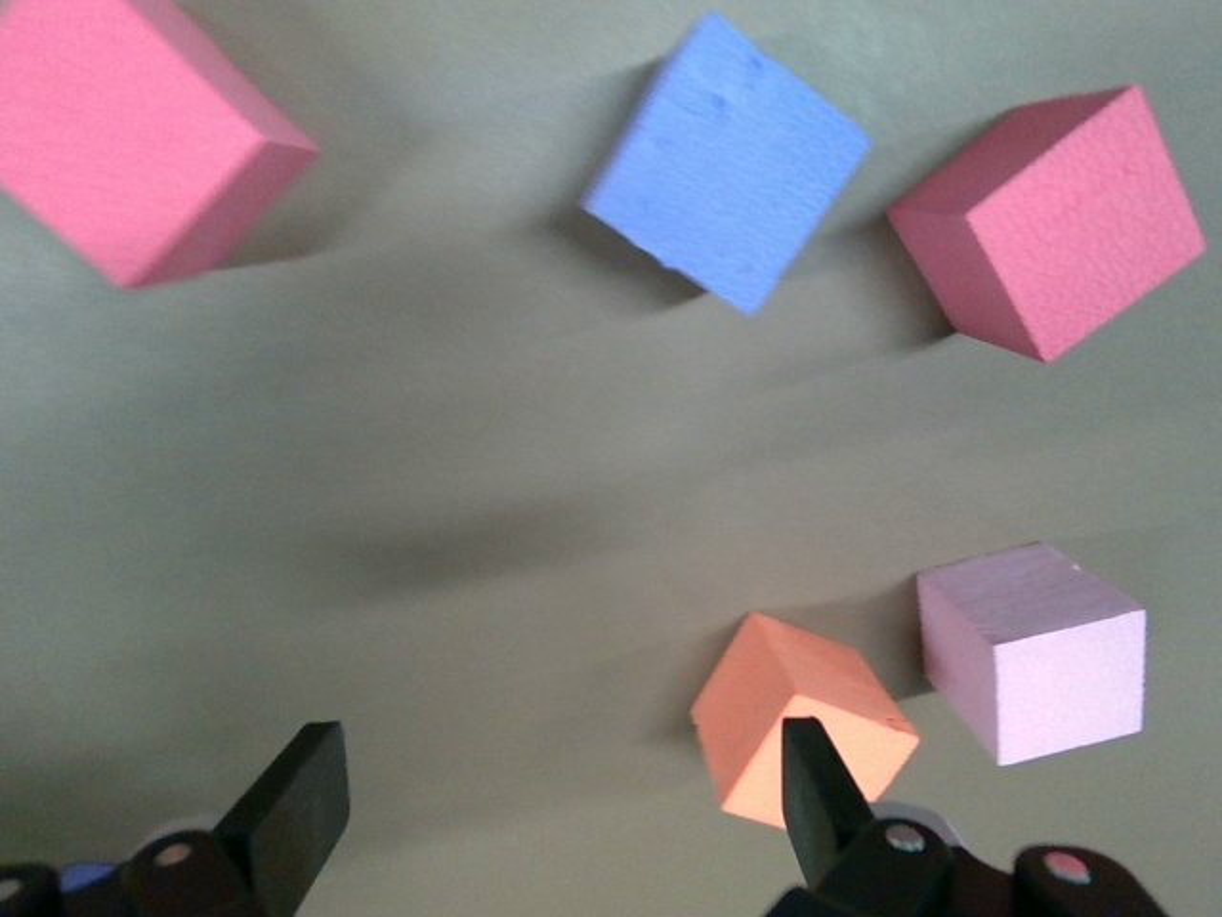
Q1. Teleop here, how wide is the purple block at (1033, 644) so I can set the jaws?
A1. 0.089 metres

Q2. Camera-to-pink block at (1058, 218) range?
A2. 0.224 metres

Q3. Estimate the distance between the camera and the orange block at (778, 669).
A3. 0.290 metres

